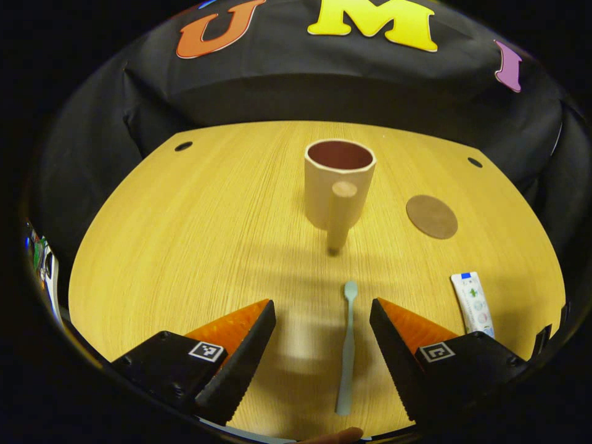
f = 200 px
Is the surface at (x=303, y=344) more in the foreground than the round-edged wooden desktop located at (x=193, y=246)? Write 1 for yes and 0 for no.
1
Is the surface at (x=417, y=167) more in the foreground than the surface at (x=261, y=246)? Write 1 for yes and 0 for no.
0
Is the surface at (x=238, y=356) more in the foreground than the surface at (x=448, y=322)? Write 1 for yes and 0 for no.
1
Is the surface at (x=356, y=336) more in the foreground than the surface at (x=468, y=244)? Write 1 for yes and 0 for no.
1
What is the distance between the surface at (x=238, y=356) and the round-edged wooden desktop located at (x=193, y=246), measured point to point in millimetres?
about 183 mm
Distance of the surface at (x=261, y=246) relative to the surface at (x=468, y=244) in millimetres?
about 272 mm
